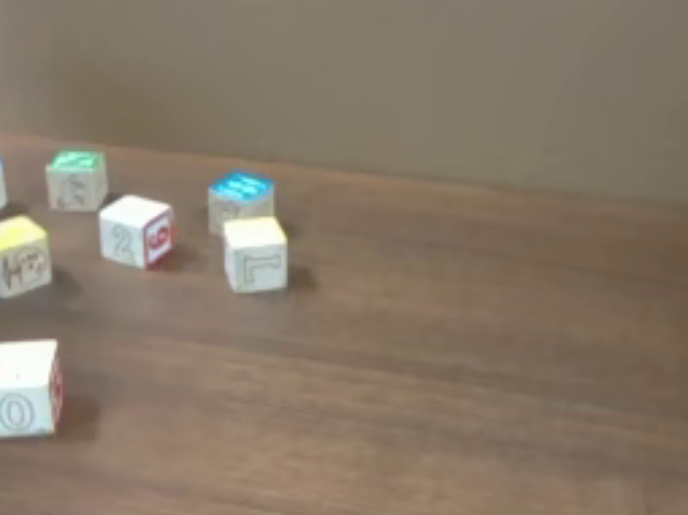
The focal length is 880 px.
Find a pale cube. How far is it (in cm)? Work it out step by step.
Location: (14, 383)
Edges: (15, 342), (21, 434)
Apparent size = sqrt((21 - 15)^2 + (434 - 342)^2) = 92 px
Real size ≈ 3.8 cm
Depth = focal length * real size / apparent size = 880 * 3.8 / 92 = 36.3 cm
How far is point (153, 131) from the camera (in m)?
0.66
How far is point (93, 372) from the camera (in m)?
0.41
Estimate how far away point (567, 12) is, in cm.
58.1
